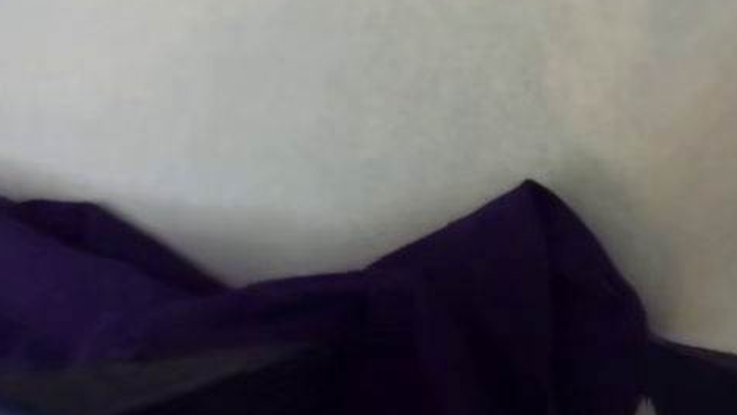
- estimated depth of the spot at (115, 49): 0.20 m
- distance to the spot at (49, 173) minus distance to the spot at (276, 293): 0.07 m
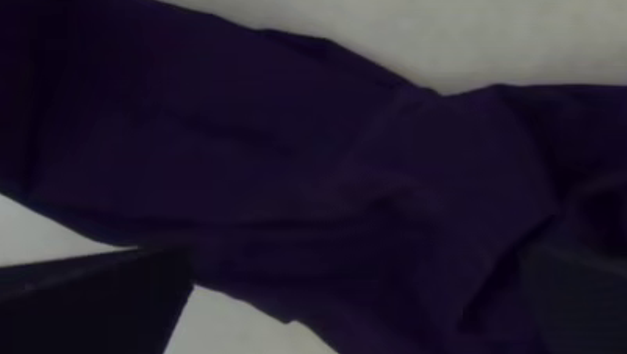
- estimated depth of the spot at (286, 101): 0.24 m
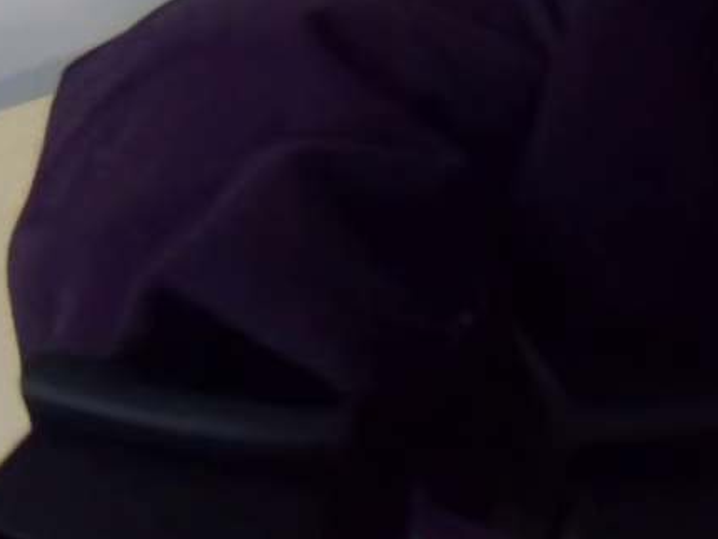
- estimated depth of the spot at (14, 215): 0.28 m
